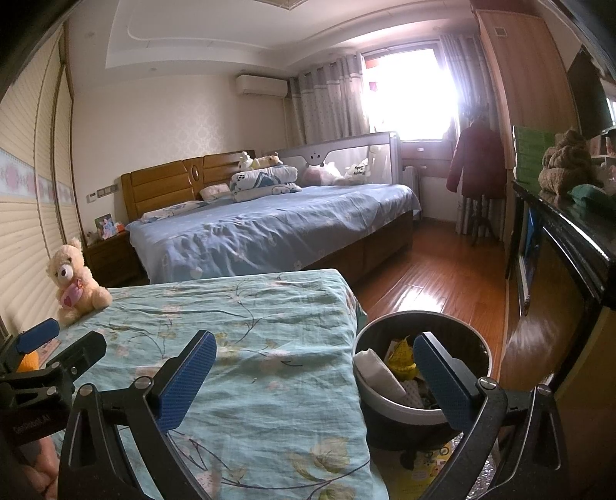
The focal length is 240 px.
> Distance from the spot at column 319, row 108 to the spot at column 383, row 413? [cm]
Approx. 343.2 cm.
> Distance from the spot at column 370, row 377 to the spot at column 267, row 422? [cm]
Approx. 12.0 cm.
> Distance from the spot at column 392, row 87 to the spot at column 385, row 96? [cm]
Approx. 16.2 cm.
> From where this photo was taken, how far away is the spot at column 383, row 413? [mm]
Approx. 217 mm.
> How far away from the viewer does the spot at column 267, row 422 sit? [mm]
Approx. 194 mm.
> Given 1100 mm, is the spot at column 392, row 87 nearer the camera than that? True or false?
False.
